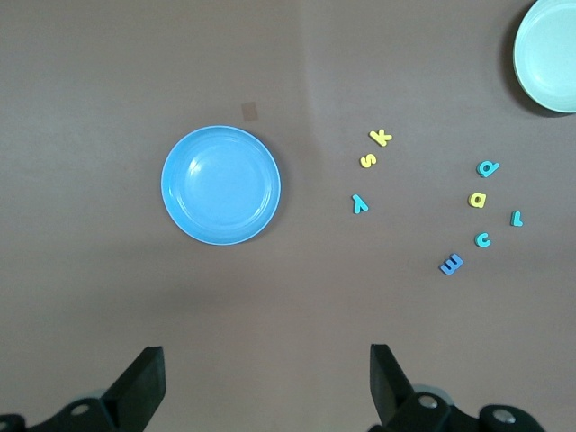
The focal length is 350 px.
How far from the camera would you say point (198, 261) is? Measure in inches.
Estimated at 24.4 inches.

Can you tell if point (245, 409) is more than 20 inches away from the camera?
Yes.

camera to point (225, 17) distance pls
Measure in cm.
Its depth is about 56.2 centimeters.

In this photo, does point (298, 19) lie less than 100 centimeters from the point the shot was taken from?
Yes.

